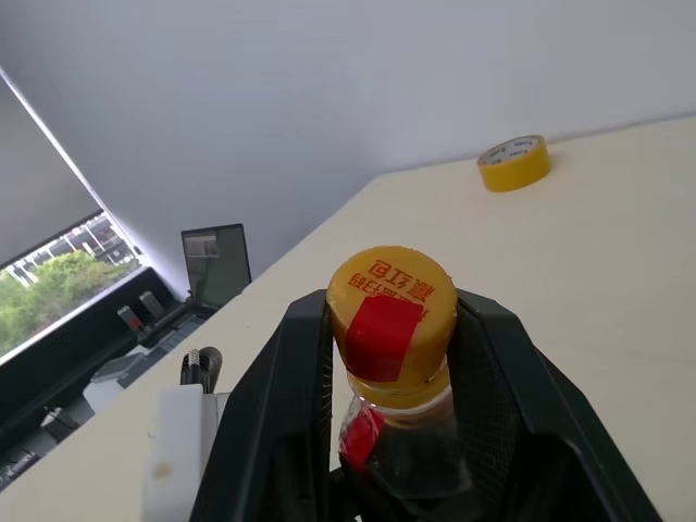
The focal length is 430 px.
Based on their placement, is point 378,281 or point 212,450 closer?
point 212,450

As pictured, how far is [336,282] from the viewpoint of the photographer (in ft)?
0.300

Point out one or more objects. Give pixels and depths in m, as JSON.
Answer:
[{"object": "yellow cap", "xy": [390, 306], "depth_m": 0.084}]

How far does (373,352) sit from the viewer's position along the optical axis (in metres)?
0.082

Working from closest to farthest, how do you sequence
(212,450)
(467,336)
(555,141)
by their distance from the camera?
(212,450)
(467,336)
(555,141)

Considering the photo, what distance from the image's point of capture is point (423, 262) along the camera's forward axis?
0.093m

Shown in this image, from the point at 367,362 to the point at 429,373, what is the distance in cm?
1.3

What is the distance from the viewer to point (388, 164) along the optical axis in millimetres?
807

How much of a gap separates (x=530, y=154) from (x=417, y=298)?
1.579 ft

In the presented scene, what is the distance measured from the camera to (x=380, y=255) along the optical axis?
9.5 cm

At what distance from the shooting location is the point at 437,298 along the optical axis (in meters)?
0.085

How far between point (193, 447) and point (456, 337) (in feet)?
0.220

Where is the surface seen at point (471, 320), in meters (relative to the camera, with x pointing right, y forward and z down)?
(0.025, 0.081, 0.011)

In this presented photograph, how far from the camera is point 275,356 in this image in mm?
71

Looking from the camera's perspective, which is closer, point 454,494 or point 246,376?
point 246,376

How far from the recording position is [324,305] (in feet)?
0.287

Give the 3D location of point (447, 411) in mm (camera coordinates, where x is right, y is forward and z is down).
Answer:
(24, 97, 34)

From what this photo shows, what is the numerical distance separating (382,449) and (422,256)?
0.048 m
